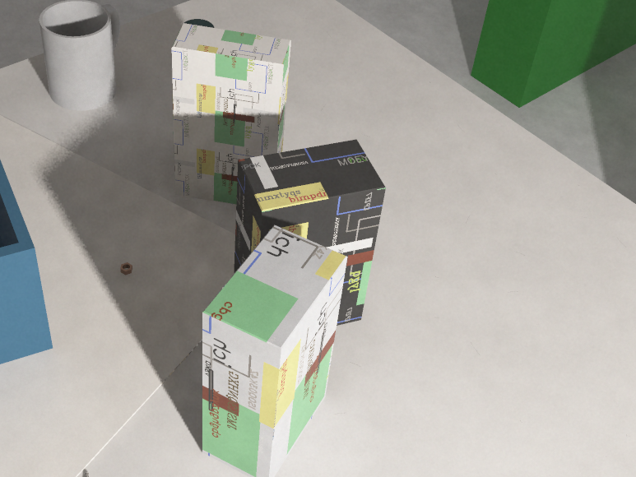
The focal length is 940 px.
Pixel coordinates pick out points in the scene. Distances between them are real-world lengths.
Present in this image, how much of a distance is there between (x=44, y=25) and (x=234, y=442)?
0.513 m

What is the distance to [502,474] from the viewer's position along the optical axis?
0.737 metres

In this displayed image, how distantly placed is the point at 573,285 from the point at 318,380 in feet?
0.970

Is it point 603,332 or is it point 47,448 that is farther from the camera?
point 603,332

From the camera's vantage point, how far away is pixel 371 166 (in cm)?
73.4

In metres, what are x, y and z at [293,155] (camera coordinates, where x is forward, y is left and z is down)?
(0.735, 0.019, -0.064)

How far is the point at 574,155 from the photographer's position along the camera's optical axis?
2257 mm

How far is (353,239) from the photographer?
0.749m

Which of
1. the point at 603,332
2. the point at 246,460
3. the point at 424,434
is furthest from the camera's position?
the point at 603,332

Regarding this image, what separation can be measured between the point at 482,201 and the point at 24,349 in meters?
0.467

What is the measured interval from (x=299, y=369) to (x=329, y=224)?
12.5cm

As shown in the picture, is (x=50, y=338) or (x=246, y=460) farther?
(x=50, y=338)

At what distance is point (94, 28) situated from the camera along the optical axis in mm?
1008

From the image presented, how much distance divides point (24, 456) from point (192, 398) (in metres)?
0.135

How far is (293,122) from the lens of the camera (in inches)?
40.24

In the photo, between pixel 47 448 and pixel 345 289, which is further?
pixel 345 289

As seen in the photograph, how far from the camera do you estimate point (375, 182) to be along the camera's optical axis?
28.38 inches

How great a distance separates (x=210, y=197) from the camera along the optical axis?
92.1 cm

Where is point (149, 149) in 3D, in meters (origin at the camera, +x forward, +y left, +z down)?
(0.970, 0.173, -0.092)

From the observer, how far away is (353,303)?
810 mm

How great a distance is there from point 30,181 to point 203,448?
0.350m

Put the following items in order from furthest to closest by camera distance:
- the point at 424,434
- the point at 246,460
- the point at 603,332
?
1. the point at 603,332
2. the point at 424,434
3. the point at 246,460

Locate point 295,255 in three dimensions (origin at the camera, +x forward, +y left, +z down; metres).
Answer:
(0.649, 0.015, 0.012)
